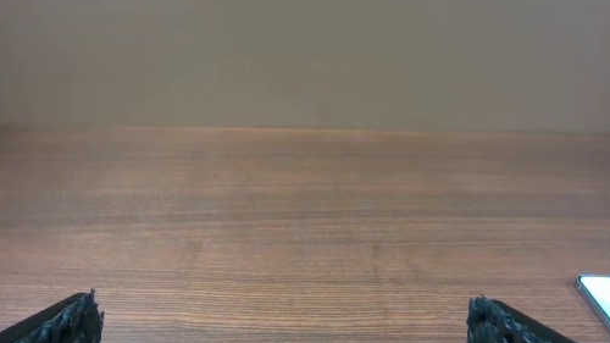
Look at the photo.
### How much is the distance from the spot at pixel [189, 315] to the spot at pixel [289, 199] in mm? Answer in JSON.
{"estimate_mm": 186}

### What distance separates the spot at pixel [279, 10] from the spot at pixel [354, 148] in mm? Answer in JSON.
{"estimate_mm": 220}

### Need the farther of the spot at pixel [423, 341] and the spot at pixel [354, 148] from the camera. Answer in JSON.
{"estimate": "spot at pixel [354, 148]"}

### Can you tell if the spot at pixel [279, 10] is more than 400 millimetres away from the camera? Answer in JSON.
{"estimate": true}

